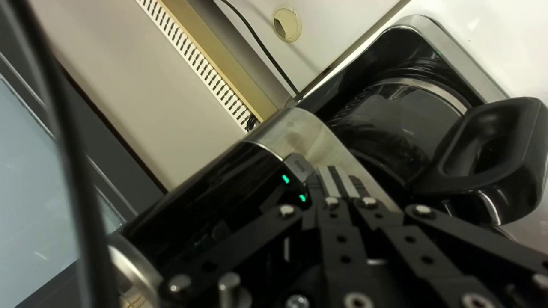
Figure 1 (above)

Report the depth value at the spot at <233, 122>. roughly 69.2 cm
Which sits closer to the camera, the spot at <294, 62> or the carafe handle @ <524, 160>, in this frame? the carafe handle @ <524, 160>
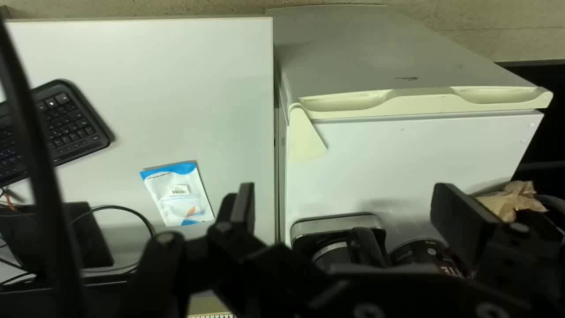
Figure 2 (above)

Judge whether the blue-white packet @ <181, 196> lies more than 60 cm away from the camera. yes
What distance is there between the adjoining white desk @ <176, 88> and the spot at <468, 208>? roughly 65.3 cm
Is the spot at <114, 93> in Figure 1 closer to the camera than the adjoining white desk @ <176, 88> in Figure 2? yes
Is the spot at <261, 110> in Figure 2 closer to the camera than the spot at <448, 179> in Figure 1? no
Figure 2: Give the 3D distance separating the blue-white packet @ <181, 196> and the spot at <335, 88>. roughly 50.0 cm
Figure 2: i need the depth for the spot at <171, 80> roughly 67.4 cm
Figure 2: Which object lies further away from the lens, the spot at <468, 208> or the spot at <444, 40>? the spot at <444, 40>
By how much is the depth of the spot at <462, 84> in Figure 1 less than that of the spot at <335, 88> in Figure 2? 29.6 cm
